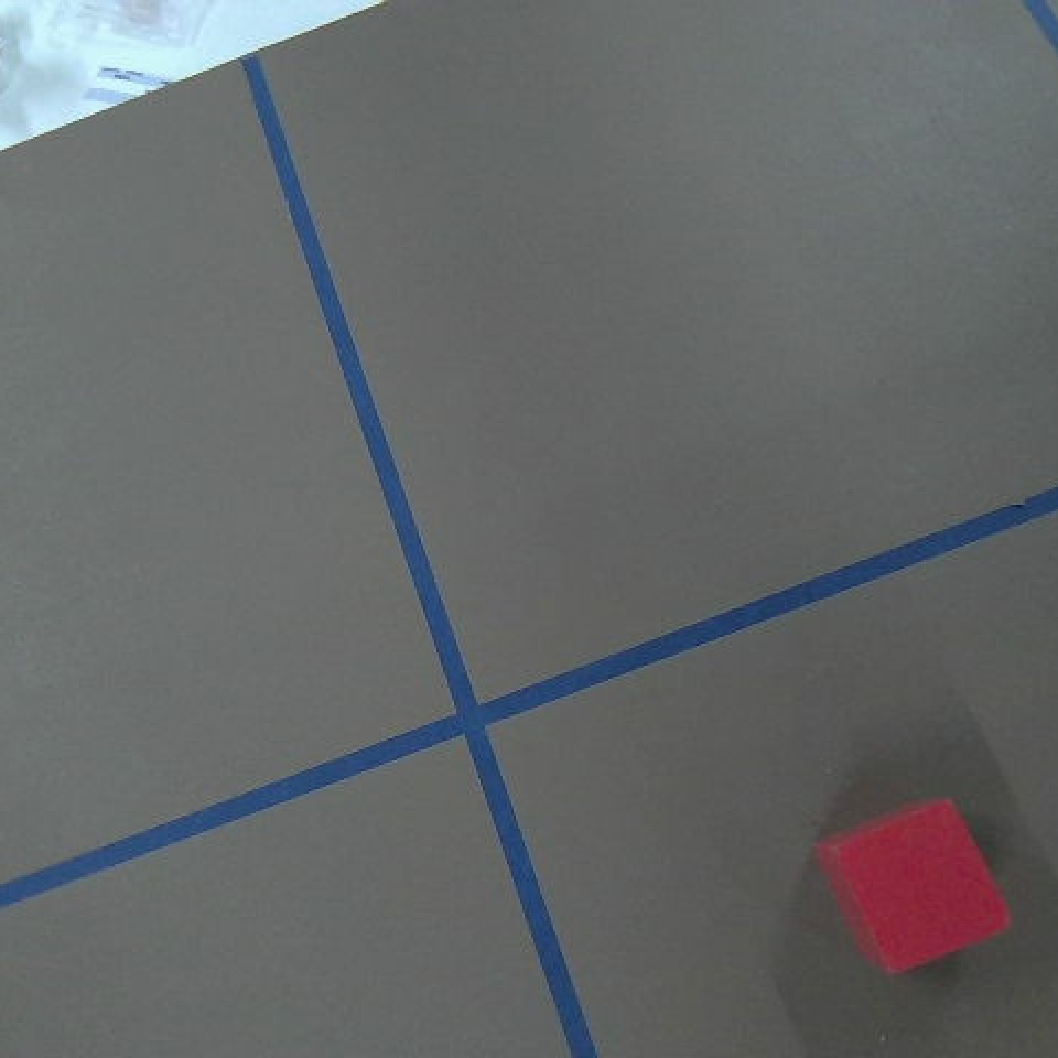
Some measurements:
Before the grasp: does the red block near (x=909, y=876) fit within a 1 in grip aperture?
No.
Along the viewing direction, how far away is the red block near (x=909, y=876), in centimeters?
38.1
